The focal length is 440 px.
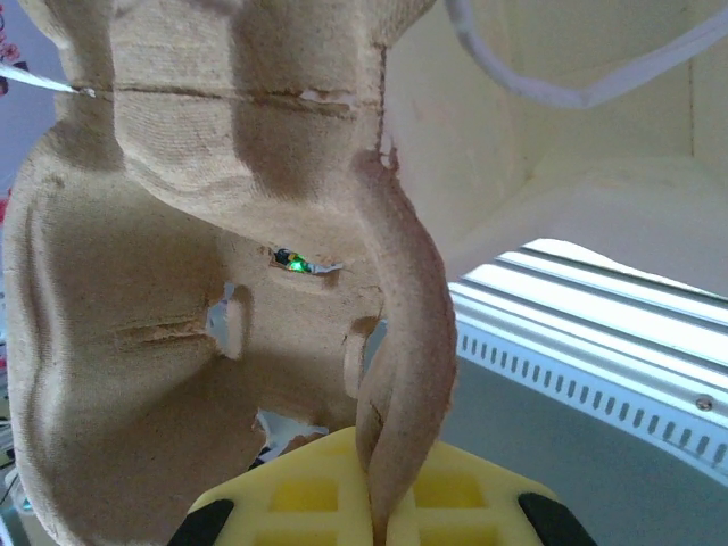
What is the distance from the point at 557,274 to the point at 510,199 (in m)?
0.075

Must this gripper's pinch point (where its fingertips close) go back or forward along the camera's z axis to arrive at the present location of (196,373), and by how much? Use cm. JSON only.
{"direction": "forward", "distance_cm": 2.9}

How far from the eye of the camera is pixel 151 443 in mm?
113

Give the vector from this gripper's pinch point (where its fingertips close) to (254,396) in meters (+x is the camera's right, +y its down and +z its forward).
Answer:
(-0.033, -0.002, 0.031)

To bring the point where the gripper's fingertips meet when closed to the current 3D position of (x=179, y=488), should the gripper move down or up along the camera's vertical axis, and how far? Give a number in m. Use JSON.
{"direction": "down", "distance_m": 0.019}

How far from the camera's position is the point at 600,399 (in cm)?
38.1

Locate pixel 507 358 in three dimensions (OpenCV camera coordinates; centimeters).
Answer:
(13.8, 8.3, 43.2)

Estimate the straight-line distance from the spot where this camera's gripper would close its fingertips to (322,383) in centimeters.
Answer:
2.7

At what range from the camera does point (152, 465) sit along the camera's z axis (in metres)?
0.112

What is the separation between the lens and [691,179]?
0.294 meters

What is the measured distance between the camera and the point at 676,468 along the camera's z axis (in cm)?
35.5

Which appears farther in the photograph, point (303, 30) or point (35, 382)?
point (35, 382)

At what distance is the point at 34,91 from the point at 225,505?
757 millimetres

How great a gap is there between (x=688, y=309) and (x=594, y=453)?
0.529 feet

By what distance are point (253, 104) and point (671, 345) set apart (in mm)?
371

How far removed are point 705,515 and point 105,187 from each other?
465mm

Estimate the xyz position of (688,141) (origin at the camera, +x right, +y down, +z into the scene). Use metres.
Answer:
(0.212, -0.087, 0.289)

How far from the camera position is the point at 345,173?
0.064 meters

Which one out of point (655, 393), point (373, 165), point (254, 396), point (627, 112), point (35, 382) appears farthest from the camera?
point (655, 393)

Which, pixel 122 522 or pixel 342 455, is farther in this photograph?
pixel 122 522

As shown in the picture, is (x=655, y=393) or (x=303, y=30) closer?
(x=303, y=30)

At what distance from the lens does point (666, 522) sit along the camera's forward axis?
37.2 centimetres

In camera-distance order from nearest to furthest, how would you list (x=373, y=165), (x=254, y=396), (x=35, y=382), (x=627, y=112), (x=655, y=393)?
(x=373, y=165), (x=35, y=382), (x=254, y=396), (x=627, y=112), (x=655, y=393)

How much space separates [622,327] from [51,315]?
37.5 cm

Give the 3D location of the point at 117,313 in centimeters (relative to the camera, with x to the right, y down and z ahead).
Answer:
(-6.0, 0.9, 10.5)

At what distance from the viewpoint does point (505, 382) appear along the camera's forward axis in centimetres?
44.3

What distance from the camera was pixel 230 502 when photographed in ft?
0.207
